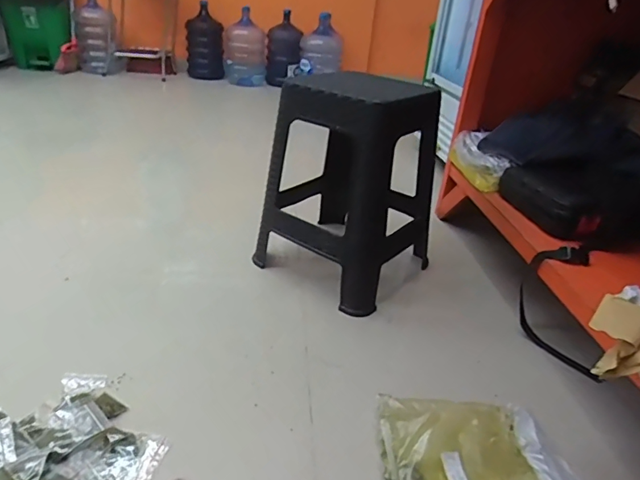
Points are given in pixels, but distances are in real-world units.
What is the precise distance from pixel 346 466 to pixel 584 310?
0.498 metres

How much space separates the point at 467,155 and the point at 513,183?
218 mm

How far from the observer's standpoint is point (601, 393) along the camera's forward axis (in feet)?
2.723

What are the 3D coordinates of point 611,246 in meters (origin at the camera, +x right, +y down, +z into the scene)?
(0.689, 0.015, 1.077)

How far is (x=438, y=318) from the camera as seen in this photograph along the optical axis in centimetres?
108.3

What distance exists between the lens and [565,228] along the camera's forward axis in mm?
1025

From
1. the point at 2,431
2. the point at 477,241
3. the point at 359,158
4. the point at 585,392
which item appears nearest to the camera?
the point at 2,431

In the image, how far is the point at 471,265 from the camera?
50.51 inches

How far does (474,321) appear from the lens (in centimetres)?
106.7

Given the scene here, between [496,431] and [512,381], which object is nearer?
[496,431]

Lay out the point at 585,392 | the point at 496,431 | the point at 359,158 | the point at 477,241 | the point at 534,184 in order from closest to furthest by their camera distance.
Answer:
the point at 496,431 < the point at 585,392 < the point at 359,158 < the point at 534,184 < the point at 477,241

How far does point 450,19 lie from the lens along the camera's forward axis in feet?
6.879

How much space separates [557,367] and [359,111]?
650 millimetres

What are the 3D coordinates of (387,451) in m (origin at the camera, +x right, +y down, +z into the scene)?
(0.105, 0.331, 0.713)

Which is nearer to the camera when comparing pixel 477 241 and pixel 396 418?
pixel 396 418

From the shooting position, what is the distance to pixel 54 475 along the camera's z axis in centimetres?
62.6

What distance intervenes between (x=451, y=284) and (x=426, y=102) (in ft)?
1.594

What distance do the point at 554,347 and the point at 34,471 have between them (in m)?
0.973

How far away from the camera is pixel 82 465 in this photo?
25.43 inches

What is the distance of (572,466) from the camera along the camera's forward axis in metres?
0.749

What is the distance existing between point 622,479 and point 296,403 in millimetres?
538

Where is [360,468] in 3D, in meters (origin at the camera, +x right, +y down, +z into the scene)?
(0.063, 0.356, 0.708)

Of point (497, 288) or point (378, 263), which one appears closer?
point (378, 263)
